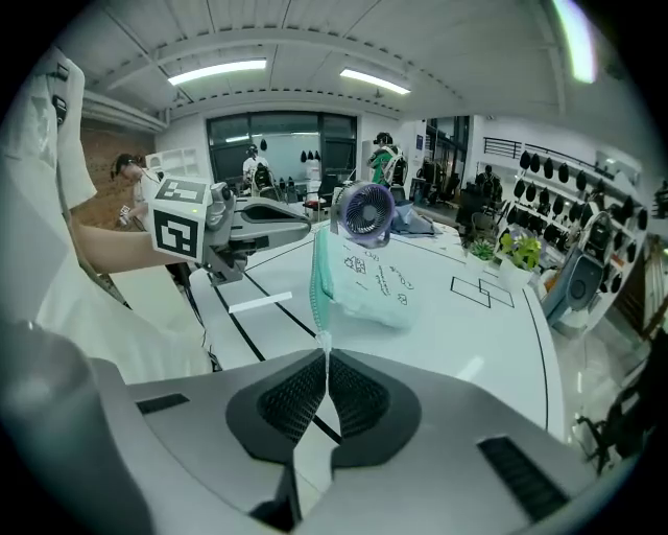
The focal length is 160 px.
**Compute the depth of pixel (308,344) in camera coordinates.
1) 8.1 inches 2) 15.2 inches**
1

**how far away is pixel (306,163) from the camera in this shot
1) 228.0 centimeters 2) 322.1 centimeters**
2

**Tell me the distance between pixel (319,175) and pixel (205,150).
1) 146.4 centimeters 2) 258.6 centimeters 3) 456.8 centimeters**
2

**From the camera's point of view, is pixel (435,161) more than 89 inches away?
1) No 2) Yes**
2

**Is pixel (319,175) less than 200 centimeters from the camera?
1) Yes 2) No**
2

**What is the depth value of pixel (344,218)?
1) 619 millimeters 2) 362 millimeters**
2

